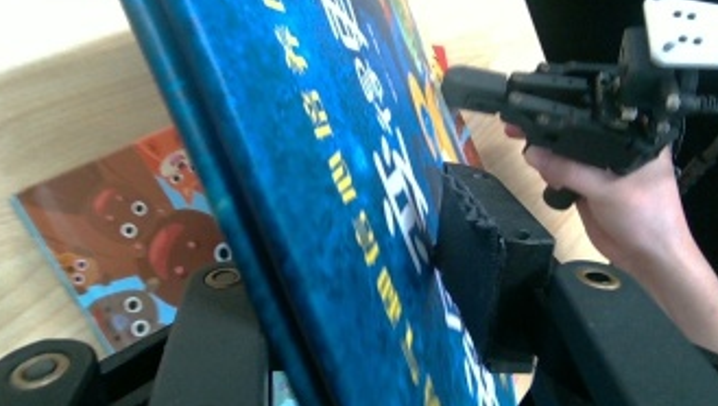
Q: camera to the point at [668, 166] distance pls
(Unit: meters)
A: 0.323
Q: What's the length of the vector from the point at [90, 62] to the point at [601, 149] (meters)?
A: 0.284
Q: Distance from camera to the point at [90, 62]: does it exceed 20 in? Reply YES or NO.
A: NO.
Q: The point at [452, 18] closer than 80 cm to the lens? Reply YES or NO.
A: YES.
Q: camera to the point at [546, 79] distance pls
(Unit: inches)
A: 12.4
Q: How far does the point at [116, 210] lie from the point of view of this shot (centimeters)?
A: 18.4
